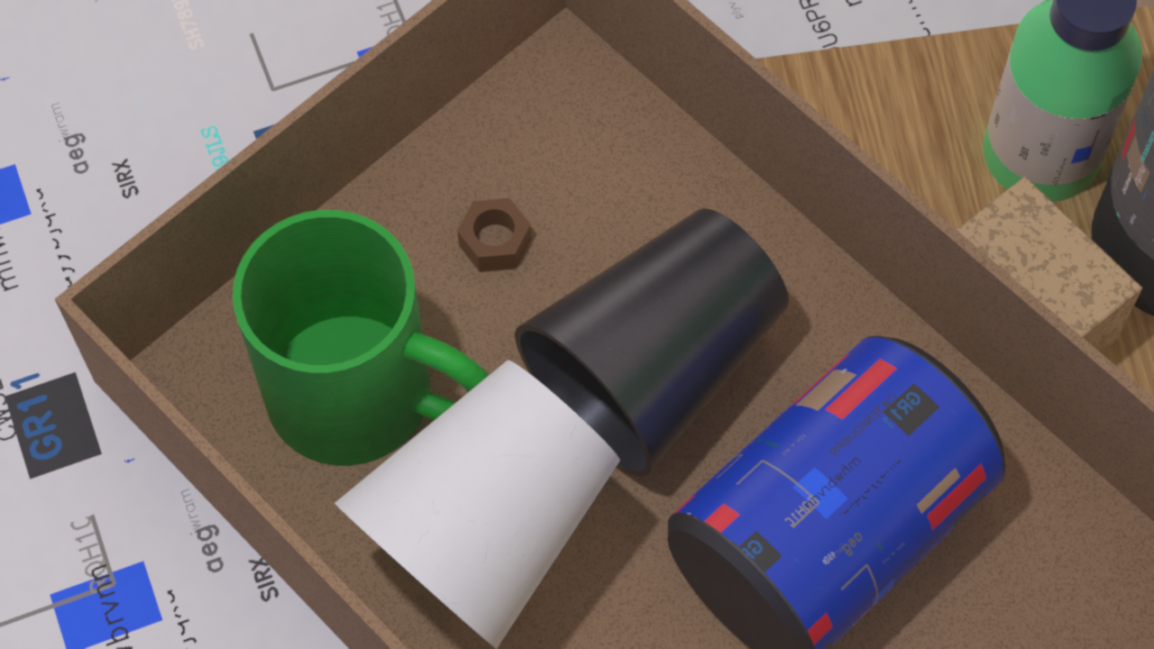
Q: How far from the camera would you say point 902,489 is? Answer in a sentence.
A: The distance from the camera to point 902,489 comes out to 81.1 cm.
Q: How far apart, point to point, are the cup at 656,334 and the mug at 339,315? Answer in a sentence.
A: distance from the cup at 656,334 to the mug at 339,315 is roughly 14.5 cm
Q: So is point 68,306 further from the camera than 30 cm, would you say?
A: Yep.
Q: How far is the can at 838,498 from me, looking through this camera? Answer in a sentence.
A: The can at 838,498 is at a depth of 80.5 cm.
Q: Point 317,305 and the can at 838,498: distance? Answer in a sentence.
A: The real-world distance between point 317,305 and the can at 838,498 is approximately 22.6 cm.
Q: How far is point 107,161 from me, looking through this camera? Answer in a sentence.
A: In camera coordinates, point 107,161 has a depth of 95.3 cm.
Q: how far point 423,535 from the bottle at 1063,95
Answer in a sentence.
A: From point 423,535 to the bottle at 1063,95 it is 30.1 cm.
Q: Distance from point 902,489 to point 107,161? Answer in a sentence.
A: The estimated distance from point 902,489 to point 107,161 is 36.4 cm.
